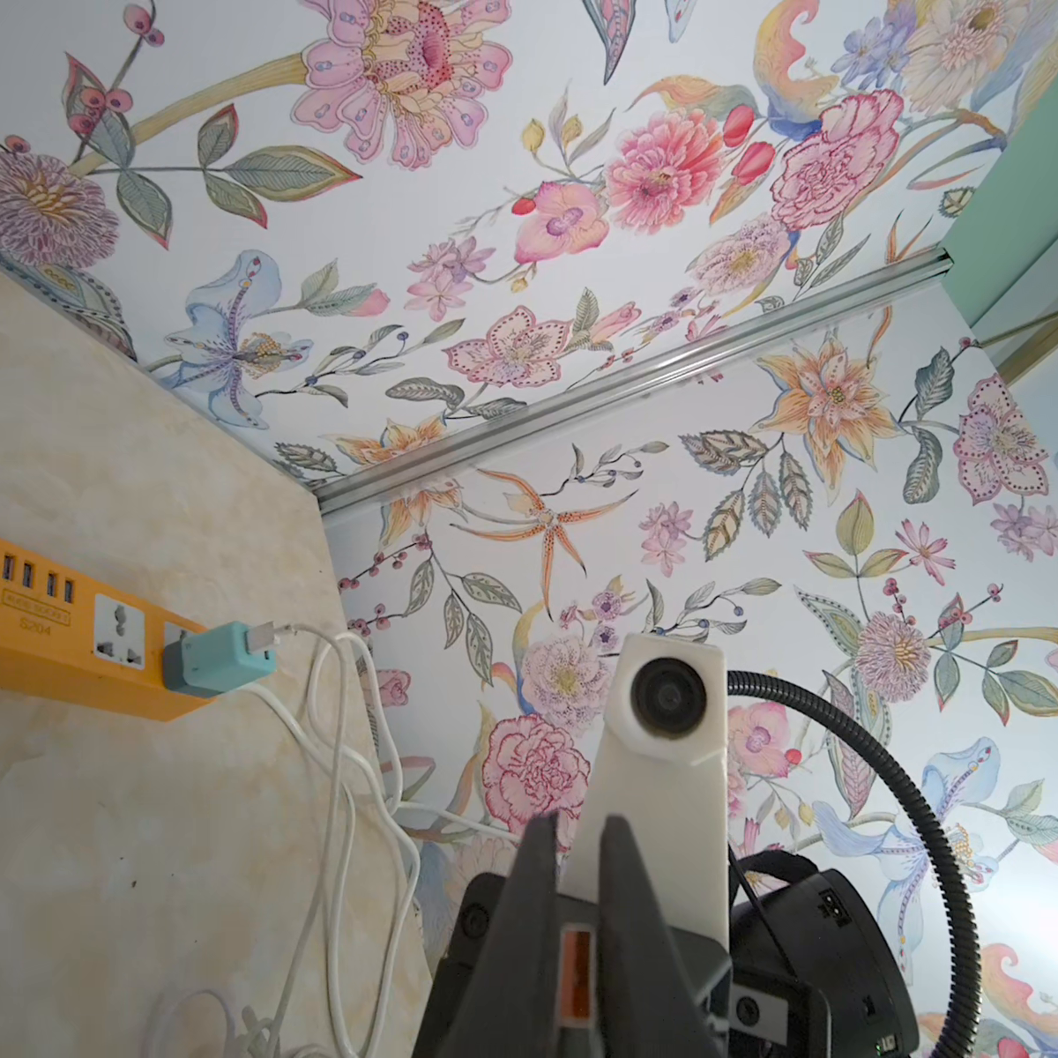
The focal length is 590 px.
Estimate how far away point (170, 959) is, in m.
0.32
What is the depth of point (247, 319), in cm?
51.8
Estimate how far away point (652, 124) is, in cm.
50.1
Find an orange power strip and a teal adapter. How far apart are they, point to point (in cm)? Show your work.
Orange power strip: at (42, 643), depth: about 27.2 cm
Teal adapter: at (218, 659), depth: about 33.9 cm
Gap across the image: about 4.5 cm
Depth gap = 33.9 - 27.2 = 6.7 cm
Straight-line distance = sqrt(gap across the image^2 + depth gap^2) = sqrt(4.5^2 + 6.7^2) = 8.1 cm
